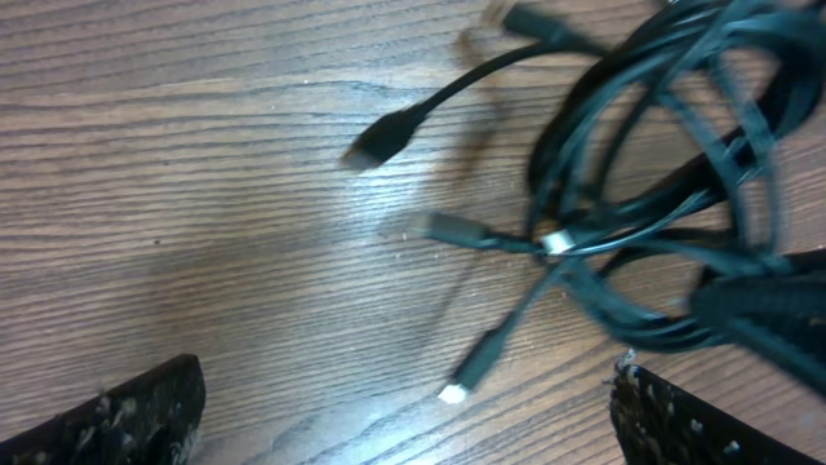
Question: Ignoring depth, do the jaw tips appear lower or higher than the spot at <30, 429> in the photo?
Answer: Higher.

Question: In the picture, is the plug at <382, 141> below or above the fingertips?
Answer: Above.

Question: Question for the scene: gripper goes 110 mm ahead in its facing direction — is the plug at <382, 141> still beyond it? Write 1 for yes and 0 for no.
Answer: 1

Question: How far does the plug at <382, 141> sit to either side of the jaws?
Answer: Left: 15 mm.

